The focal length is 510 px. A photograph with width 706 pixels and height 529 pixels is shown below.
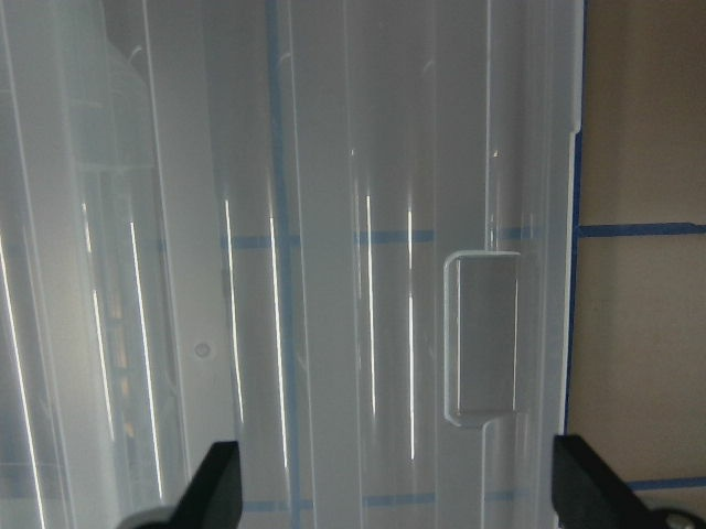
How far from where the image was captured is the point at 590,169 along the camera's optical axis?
1.380ft

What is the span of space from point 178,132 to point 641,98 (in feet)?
1.216

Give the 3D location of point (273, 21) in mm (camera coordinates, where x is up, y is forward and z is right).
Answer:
(185, 390, -63)

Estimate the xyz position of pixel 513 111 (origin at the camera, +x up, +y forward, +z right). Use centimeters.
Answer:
(12.2, 40.8, 12.6)

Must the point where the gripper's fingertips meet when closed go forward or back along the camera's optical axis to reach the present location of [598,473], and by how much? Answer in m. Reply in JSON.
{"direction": "back", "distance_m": 0.039}

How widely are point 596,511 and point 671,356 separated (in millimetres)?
404

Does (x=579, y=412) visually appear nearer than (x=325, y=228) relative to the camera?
No

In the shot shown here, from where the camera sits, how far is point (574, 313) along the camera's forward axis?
440 mm

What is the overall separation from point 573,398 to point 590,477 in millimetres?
370

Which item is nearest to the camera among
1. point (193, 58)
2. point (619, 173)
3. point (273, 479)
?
point (193, 58)

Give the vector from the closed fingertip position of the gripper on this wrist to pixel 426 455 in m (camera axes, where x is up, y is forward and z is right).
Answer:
(-0.114, 0.300, 0.052)

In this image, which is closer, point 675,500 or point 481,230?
point 481,230

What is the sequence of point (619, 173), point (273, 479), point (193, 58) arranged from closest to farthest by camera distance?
point (193, 58)
point (619, 173)
point (273, 479)

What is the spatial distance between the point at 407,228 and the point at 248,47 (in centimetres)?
18.7

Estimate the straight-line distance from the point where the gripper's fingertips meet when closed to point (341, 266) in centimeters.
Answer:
27.3

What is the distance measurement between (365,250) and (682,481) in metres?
0.370

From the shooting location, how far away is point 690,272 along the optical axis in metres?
0.440

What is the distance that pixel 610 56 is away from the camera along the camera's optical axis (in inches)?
15.96

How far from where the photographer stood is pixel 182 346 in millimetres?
431

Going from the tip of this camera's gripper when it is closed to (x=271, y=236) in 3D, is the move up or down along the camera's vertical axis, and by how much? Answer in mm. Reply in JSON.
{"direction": "up", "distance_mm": 81}

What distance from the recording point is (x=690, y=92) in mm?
413

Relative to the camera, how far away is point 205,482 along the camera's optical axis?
0.122 m

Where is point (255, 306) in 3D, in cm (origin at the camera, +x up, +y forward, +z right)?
(-3.5, 42.8, -8.3)

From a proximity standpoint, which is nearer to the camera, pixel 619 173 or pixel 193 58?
pixel 193 58

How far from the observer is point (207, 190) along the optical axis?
410 mm

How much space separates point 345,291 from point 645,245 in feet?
0.844

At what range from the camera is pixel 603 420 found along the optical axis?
1.515 ft
